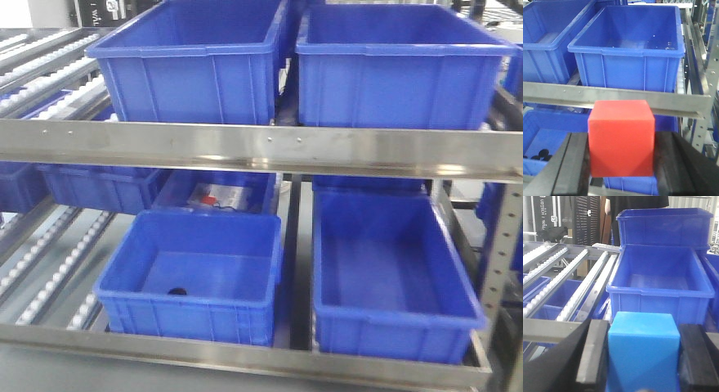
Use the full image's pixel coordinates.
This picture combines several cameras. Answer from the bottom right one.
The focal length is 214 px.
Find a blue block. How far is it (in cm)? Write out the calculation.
Location: (643, 362)
Opposite edges: (642, 312), (642, 388)
Span in the image = 388 − 312 = 76 px
True span ≈ 3.9 cm
Distance = focal length × true span ÷ span in the image = 214 × 3.9 ÷ 76 = 11.0 cm
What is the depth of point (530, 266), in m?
1.226
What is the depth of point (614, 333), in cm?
10.0
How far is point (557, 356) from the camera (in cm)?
8.0
